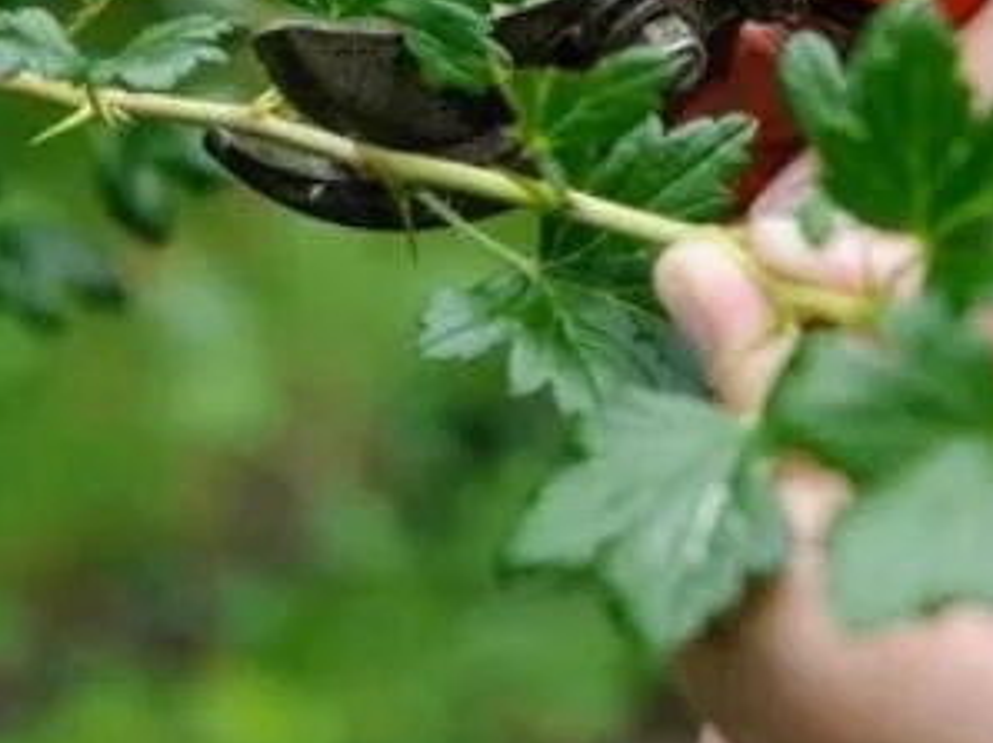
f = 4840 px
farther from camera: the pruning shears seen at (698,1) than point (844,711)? Yes
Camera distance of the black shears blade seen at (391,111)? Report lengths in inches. I'd say 30.2 in.
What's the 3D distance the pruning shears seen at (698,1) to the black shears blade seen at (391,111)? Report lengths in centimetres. I get 9.0 cm.
